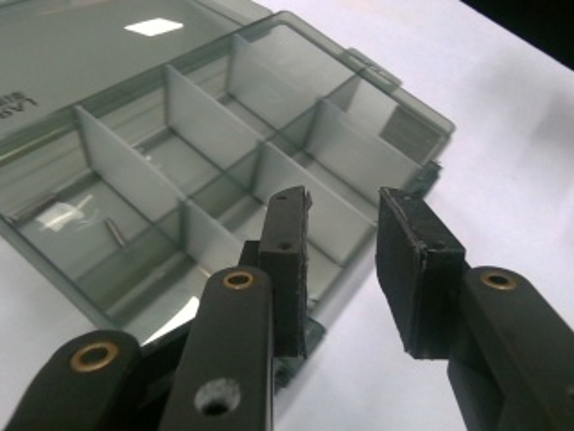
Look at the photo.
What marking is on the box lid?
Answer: Dark printed lettering
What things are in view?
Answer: A divided clear plastic box, a few small metal pieces inside it, black gripper fingers and a white surface.
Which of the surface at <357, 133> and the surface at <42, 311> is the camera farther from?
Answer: The surface at <357, 133>
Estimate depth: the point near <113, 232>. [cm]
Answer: 18.1 cm
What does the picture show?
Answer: A black two-fingered gripper is held above a smoky clear plastic box with dividers on a white surface.
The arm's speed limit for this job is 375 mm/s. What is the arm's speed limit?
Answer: The arm's speed limit is 375 mm/s.
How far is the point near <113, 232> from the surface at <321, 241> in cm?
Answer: 9.9 cm
